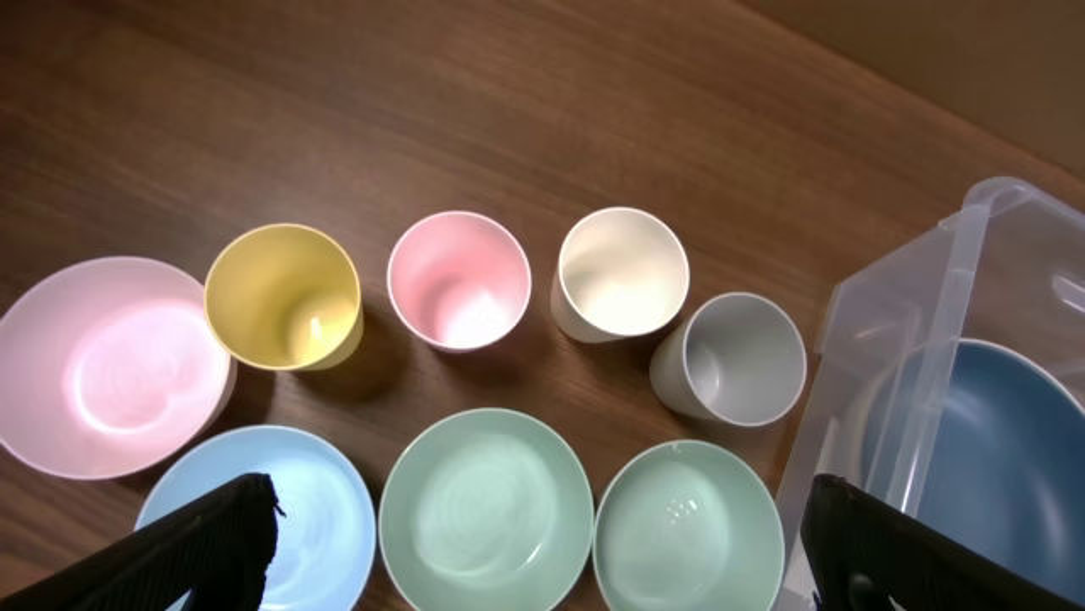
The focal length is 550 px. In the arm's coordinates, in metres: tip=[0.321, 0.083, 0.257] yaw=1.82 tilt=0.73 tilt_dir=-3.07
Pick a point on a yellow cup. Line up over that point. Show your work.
Yellow cup: at (285, 297)
Where the gripper would land: (475, 467)
Offset right in the picture ≈ -0.125 m
Offset up in the picture ≈ 0.102 m
Picture right, in the arm's axes = (cos(yaw), sin(yaw)) = (cos(1.82), sin(1.82)) = (-0.247, 0.969)
Picture up, in the arm's axes = (-sin(yaw), cos(yaw)) = (-0.969, -0.247)
Move = offset right · picture right + offset up · picture up = -0.125 · (-0.247, 0.969) + 0.102 · (-0.969, -0.247) = (-0.068, -0.146) m
Goal = tip + move = (0.321, 0.083) + (-0.068, -0.146) = (0.253, -0.063) m
Distance to move = √((-0.068)² + (-0.146)²) = 0.161 m
Lined up before moving (within 0.02 m)? 0.161 ≥ 0.02, so no
